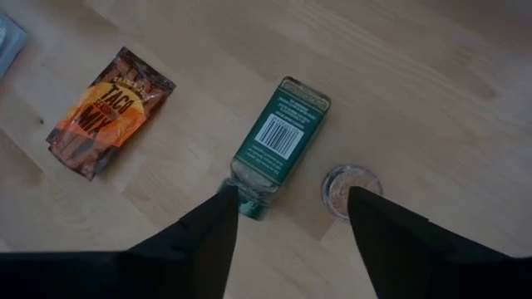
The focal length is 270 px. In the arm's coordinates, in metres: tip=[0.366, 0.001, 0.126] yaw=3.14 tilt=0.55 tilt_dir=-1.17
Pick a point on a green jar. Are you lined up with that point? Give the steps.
Green jar: pixel (278, 145)
Where the gripper would land: (315, 193)
Error right in the picture ~ -0.023 m
Error up in the picture ~ 0.034 m
Picture right, in the arm's axes = (cos(yaw), sin(yaw)) = (cos(3.14), sin(3.14)) = (-1.000, 0.002)
Picture up, in the arm's axes = (-sin(yaw), cos(yaw)) = (-0.002, -1.000)
Move = error right * picture right + error up * picture up = -0.023 * (-1.000, 0.002) + 0.034 * (-0.002, -1.000) = (0.023, -0.034) m
New position = tip + move = (0.366, 0.001) + (0.023, -0.034) = (0.389, -0.033) m
Length of the move = sqrt(0.023**2 + (-0.034)**2) = 0.041 m
Lined up (within 0.02 m)? 0.041 >= 0.02, so no
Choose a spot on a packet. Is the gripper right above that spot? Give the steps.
Packet: pixel (105, 110)
Where the gripper would land: (315, 193)
Error right in the picture ~ -0.201 m
Error up in the picture ~ 0.080 m
Picture right, in the arm's axes = (cos(yaw), sin(yaw)) = (cos(3.14), sin(3.14)) = (-1.000, 0.002)
Picture up, in the arm's axes = (-sin(yaw), cos(yaw)) = (-0.002, -1.000)
Move = error right * picture right + error up * picture up = -0.201 * (-1.000, 0.002) + 0.080 * (-0.002, -1.000) = (0.201, -0.080) m
New position = tip + move = (0.366, 0.001) + (0.201, -0.080) = (0.567, -0.079) m
Length of the move = sqrt(0.201**2 + (-0.080)**2) = 0.216 m
Lined up (within 0.02 m)? 0.216 >= 0.02, so no
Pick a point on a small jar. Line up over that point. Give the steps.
Small jar: pixel (339, 184)
Where the gripper would land: (315, 193)
Error right in the picture ~ 0.020 m
Error up in the picture ~ 0.007 m
Picture right, in the arm's axes = (cos(yaw), sin(yaw)) = (cos(3.14), sin(3.14)) = (-1.000, 0.002)
Picture up, in the arm's axes = (-sin(yaw), cos(yaw)) = (-0.002, -1.000)
Move = error right * picture right + error up * picture up = 0.020 * (-1.000, 0.002) + 0.007 * (-0.002, -1.000) = (-0.020, -0.007) m
New position = tip + move = (0.366, 0.001) + (-0.020, -0.007) = (0.346, -0.006) m
Length of the move = sqrt((-0.020)**2 + (-0.007)**2) = 0.021 m
Already lined up (within 0.02 m)? 0.021 >= 0.02, so no
